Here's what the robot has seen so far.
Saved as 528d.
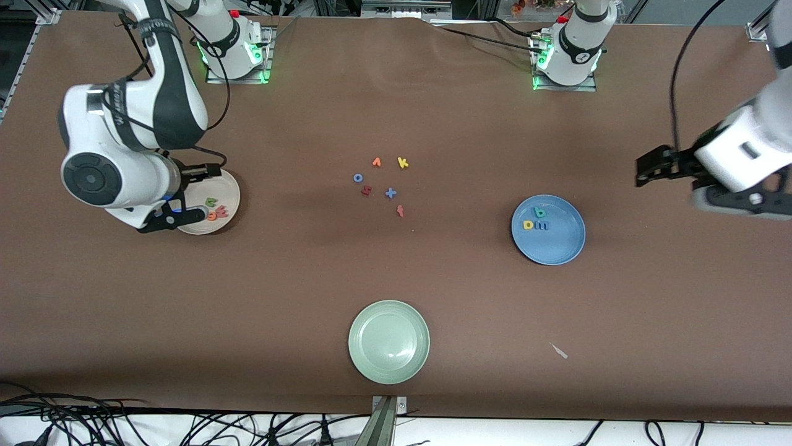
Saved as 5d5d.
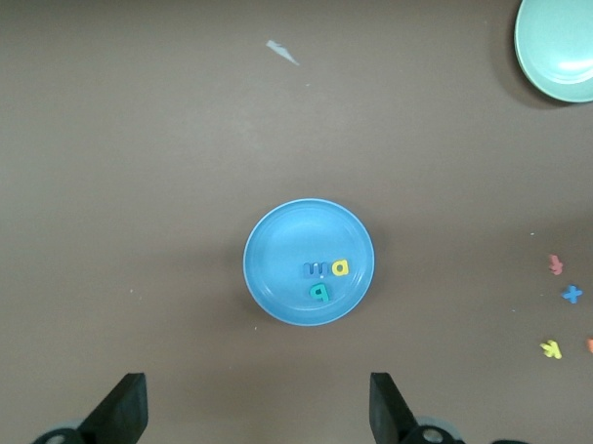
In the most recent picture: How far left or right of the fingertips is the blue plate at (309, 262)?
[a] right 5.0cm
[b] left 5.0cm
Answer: [a]
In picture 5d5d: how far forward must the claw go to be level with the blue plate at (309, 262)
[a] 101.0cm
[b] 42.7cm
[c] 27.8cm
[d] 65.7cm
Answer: [b]
